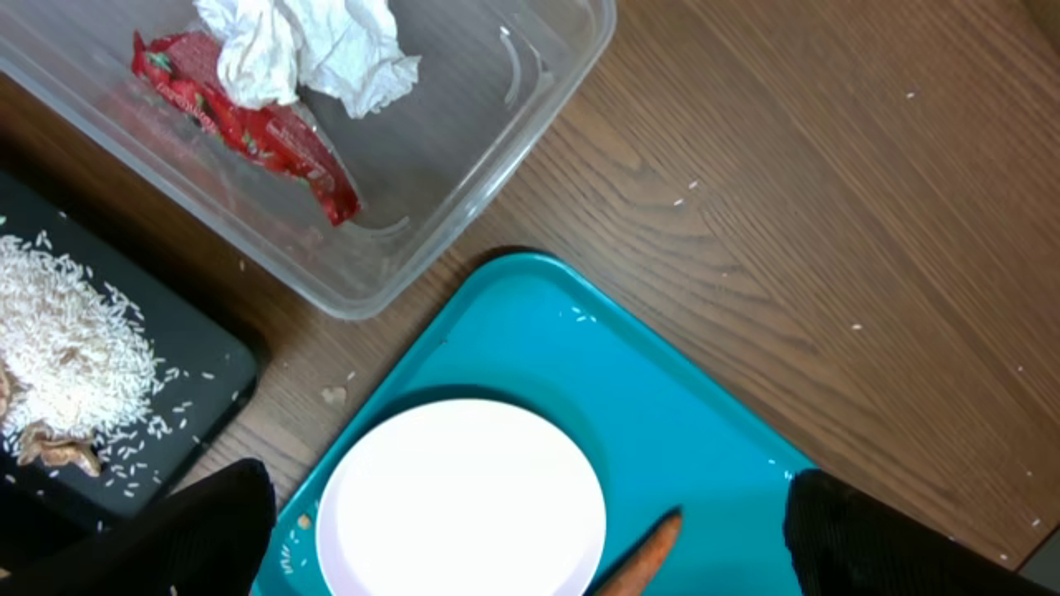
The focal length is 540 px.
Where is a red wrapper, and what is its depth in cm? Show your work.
Pixel: (267, 133)
Endpoints: (153, 42), (355, 194)
Apparent span = sqrt((355 - 153)^2 + (194 - 42)^2) = 253 px
True span ≈ 12.5 cm
Depth = focal length * true span / apparent span = 540 * 12.5 / 253 = 26.7 cm
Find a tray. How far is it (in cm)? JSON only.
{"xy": [532, 341], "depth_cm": 35.3}
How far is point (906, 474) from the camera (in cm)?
41.3
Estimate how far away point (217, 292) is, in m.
0.325
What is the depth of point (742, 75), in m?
0.343
